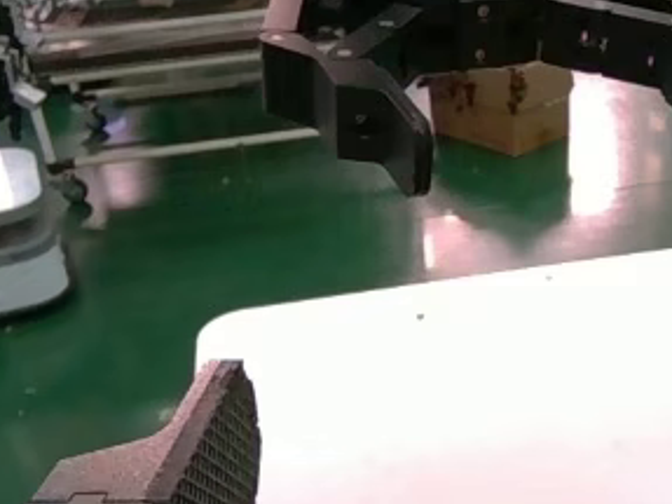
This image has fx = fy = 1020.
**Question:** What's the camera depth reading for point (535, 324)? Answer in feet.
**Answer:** approx. 3.3 feet

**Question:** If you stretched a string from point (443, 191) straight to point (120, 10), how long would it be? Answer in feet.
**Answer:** approx. 4.1 feet

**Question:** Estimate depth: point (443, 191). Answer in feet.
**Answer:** approx. 9.4 feet

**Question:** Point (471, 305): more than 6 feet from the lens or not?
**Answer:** no

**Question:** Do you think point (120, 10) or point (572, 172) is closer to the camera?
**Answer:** point (572, 172)

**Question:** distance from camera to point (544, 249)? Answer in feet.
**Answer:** approx. 8.3 feet

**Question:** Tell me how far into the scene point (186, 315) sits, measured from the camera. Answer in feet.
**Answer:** approx. 8.2 feet

